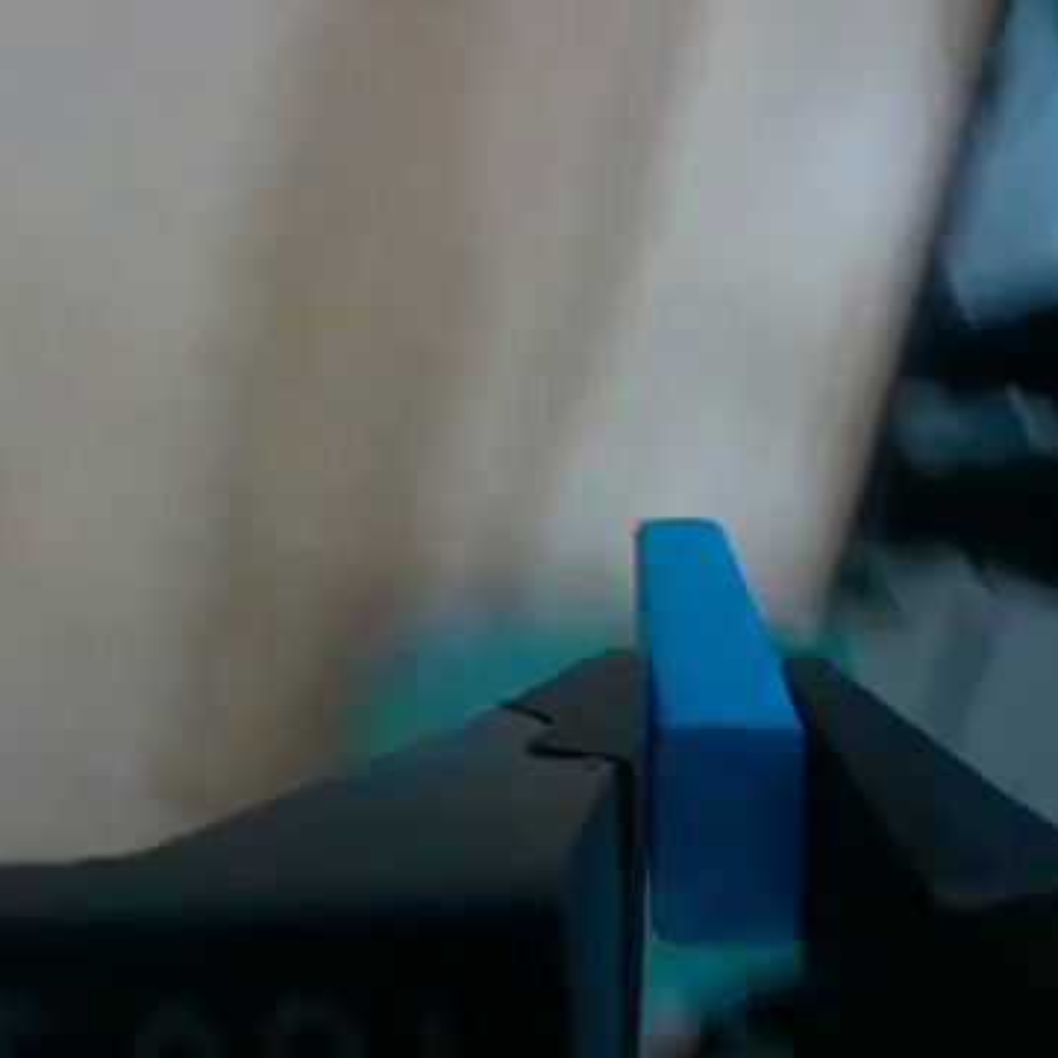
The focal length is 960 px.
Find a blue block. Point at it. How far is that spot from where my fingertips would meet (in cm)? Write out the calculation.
Where the fingertips would meet: pixel (703, 705), depth ≈ 11.0 cm
Blue block: pixel (727, 724), depth ≈ 8.4 cm
Ahead = object depth − fingertip depth = 8.4 − 11.0 = -2.6 cm
Right of the fingertips ≈ 0.0 cm
Down from the fingertips ≈ -0.3 cm
Total distance = √(ahead² + right² + down²) = √((-2.6)² + 0.0² + (-0.3)²) = 2.6 cm
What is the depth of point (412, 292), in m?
0.248
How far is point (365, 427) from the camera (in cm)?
24.8
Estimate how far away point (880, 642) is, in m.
0.399
